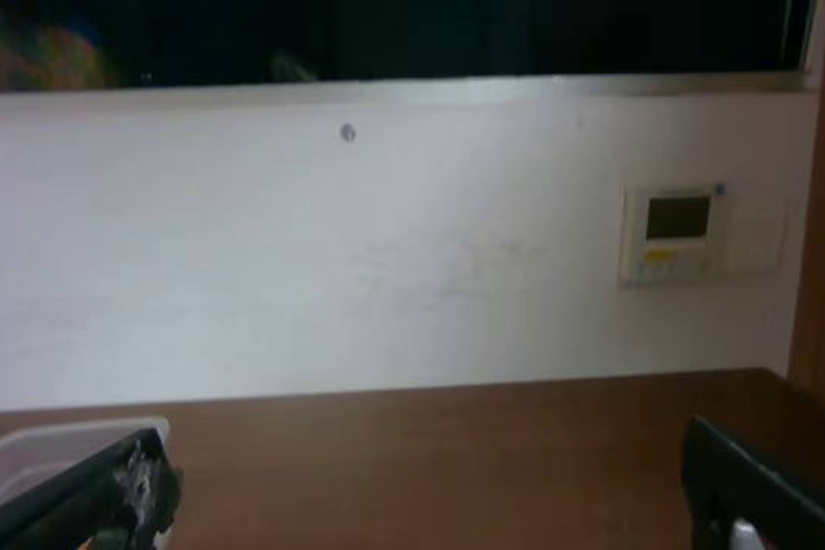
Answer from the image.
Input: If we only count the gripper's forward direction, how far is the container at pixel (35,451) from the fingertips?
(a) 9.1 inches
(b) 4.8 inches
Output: (a) 9.1 inches
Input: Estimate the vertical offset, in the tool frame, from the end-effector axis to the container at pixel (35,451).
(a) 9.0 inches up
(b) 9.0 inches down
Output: (b) 9.0 inches down
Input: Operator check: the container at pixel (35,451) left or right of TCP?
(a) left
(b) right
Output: (a) left
